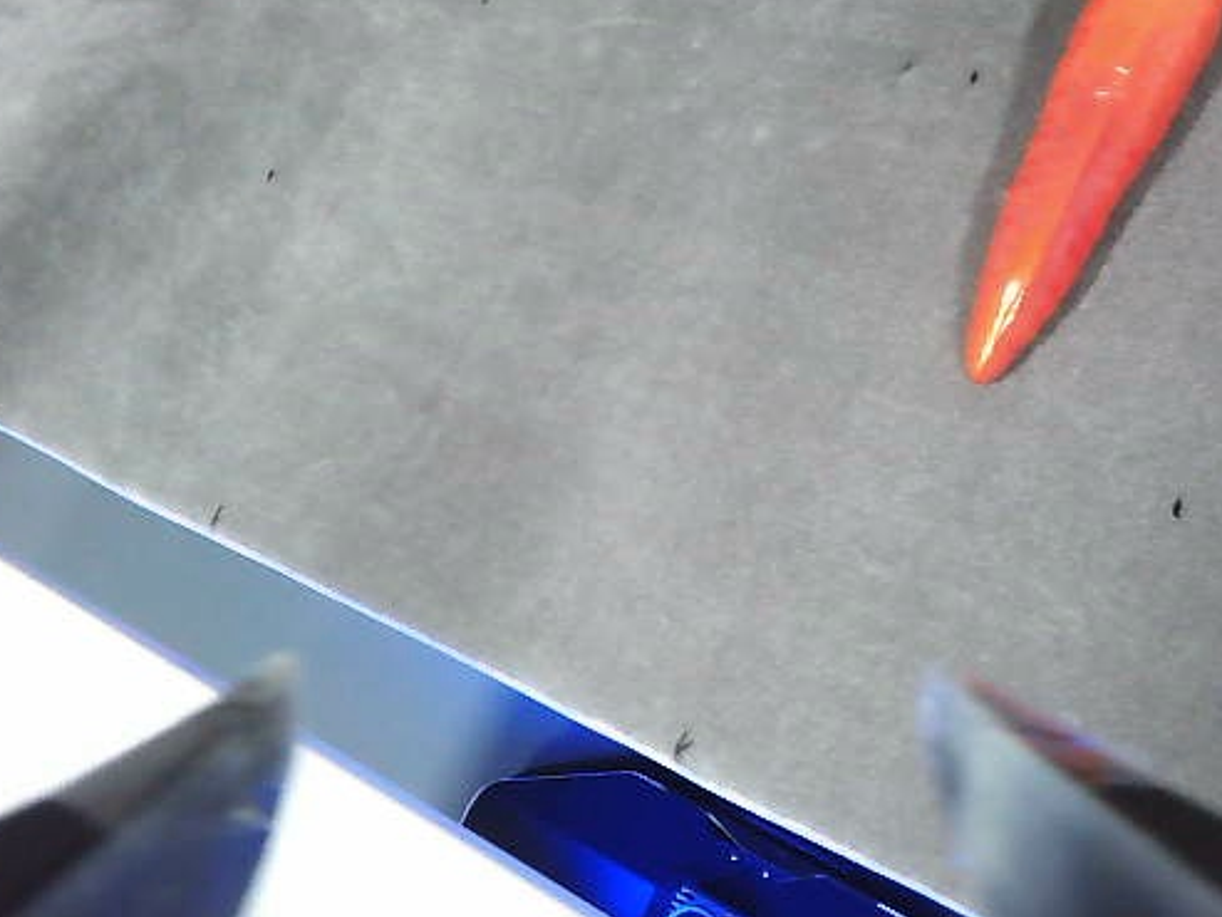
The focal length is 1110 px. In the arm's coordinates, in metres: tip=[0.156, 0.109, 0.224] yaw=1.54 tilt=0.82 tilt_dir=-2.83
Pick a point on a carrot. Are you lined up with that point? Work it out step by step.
Carrot: pixel (1096, 132)
Where the gripper would land if lowered straight down: (865, 840)
Error right in the picture ≈ 0.088 m
Error up in the picture ≈ 0.196 m
Picture right, in the arm's axes = (cos(yaw), sin(yaw)) = (cos(1.54), sin(1.54)) = (0.031, 1.000)
Picture up, in the arm's axes = (-sin(yaw), cos(yaw)) = (-1.000, 0.031)
Move = error right * picture right + error up * picture up = 0.088 * (0.031, 1.000) + 0.196 * (-1.000, 0.031) = (-0.193, 0.094) m
New position = tip + move = (0.156, 0.109) + (-0.193, 0.094) = (-0.037, 0.203) m
Distance to move = sqrt((-0.193)^2 + 0.094^2) = 0.215 m
Lined up (within 0.02 m)? 0.215 >= 0.02, so no
